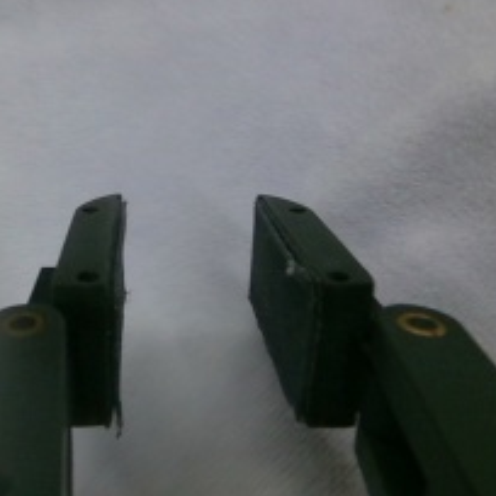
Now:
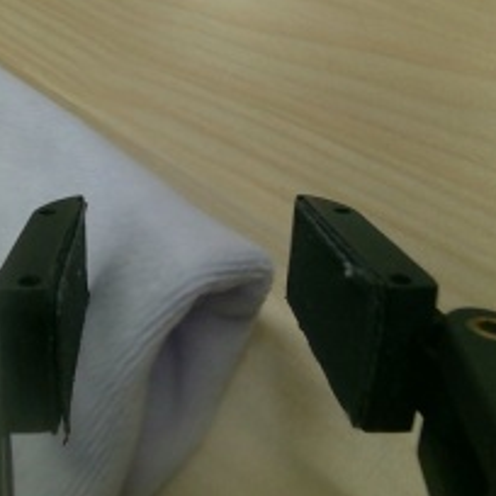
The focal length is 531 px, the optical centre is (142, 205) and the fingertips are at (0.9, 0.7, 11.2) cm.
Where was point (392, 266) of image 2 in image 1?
out of view
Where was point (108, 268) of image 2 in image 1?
[433, 156]
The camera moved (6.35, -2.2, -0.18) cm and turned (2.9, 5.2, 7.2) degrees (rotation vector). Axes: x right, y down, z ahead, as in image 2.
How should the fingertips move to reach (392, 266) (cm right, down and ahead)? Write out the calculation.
Match in image 1: out of view, so can't triangulate
Depth by eye ≈ 7.5 cm
Right of the camera = (x - centre x) · depth / focal length = (392 - 142) · 7.5 / 531 = 3.5 cm
Down from the camera = (y - centre y) · depth / focal length = (266 - 205) · 7.5 / 531 = 0.9 cm
From the fingertips = (right, down, depth) - fingertips = (3.5, 0.9, 7.5) - (0.9, 0.7, 11.2) = (2.6, 0.2, -3.7) cm
Between the fingers? maybe
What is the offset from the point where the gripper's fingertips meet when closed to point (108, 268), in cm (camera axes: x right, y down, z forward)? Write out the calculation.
Match in image 1: (433, 156)
Lens distortion: small
Without the rotation = (433, 156) rotated by (-2.9, -5.2, -7.2) degrees = (366, 153)
Shift in x = 366 - 108 = 258 px
Pixels from centre = 366 - 142 = 224 px
Depth = (focal length · move right - pixels from centre · move ahead) / shift = (531 · 6.35 - 224 · (-0.18)) / 258 = (3371.85 - (-40.32)) / 258 = 3412.17 / 258 = 13.2 cm
Right of the camera = (x - centre x) · depth / focal length = (108 - 142) · 13.2 / 531 = -0.8 cm
Down from the camera = (y - centre y) · depth / focal length = (268 - 205) · 13.2 / 531 = 1.6 cm
From the fingertips = (right, down, depth) - fingertips = (-0.8, 1.6, 13.2) - (0.9, 0.7, 11.2) = (-1.7, 0.9, 2.0) cm
Between the fingers? no
